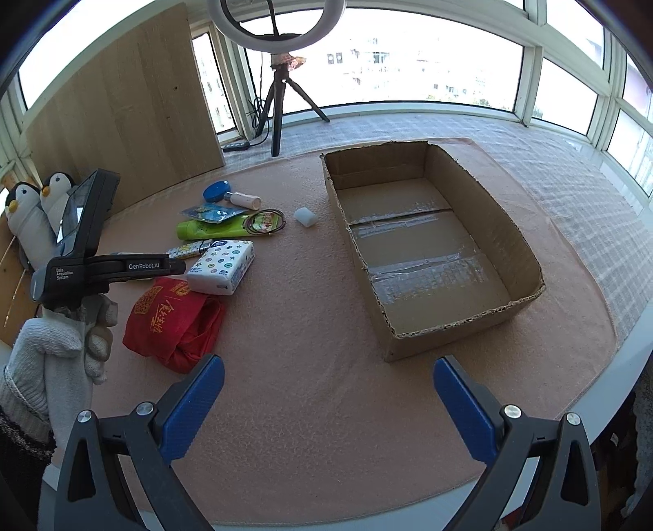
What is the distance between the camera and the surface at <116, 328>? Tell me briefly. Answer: Estimated at 26.5 centimeters.
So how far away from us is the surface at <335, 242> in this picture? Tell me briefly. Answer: Around 30.1 centimeters.
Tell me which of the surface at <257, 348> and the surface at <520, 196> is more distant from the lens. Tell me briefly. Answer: The surface at <520, 196>.
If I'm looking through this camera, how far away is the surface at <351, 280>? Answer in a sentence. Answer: It's about 26.8 centimeters away.
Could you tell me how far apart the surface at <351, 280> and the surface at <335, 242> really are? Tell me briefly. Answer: Close to 5.8 centimeters.
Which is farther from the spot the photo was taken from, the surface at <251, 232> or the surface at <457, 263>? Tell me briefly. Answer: The surface at <251, 232>, by depth.
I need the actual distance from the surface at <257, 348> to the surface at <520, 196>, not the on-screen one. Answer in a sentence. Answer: I get 46.7 centimeters.
